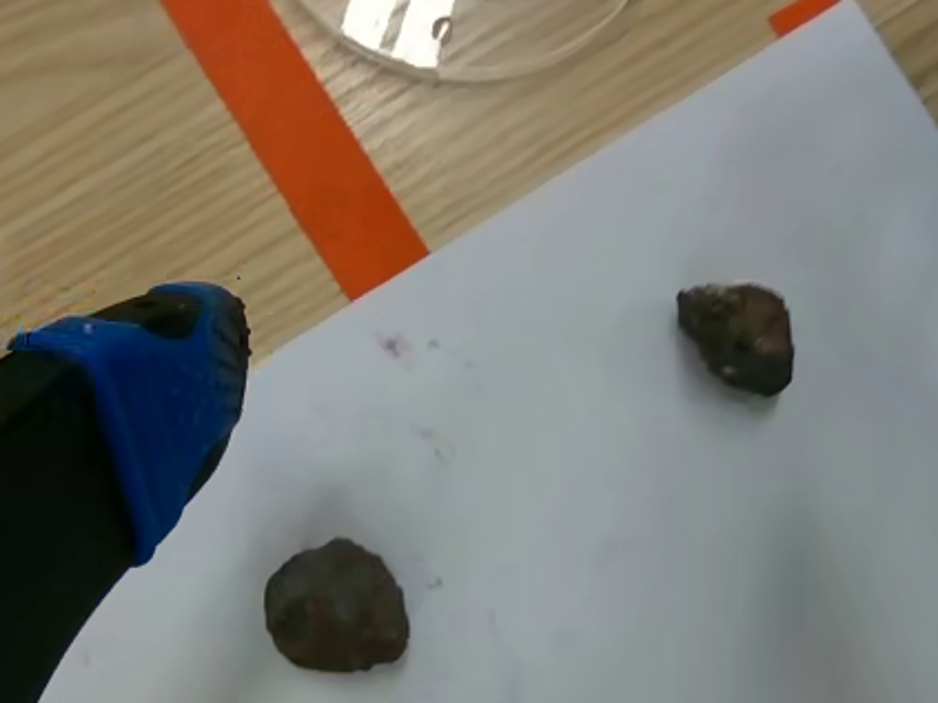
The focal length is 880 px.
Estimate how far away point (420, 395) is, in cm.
18.4
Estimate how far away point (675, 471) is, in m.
0.189
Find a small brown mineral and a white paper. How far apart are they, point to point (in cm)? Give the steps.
Small brown mineral: at (335, 615), depth ~ 15.8 cm
White paper: at (715, 619), depth ~ 18.6 cm
Gap in the image plane ~ 7.6 cm
Depth gap = 18.6 - 15.8 = 2.8 cm
Straight-line distance = sqrt(gap in the image plane**2 + depth gap**2) = sqrt(7.6**2 + 2.8**2) = 8.1 cm
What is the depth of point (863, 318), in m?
0.198
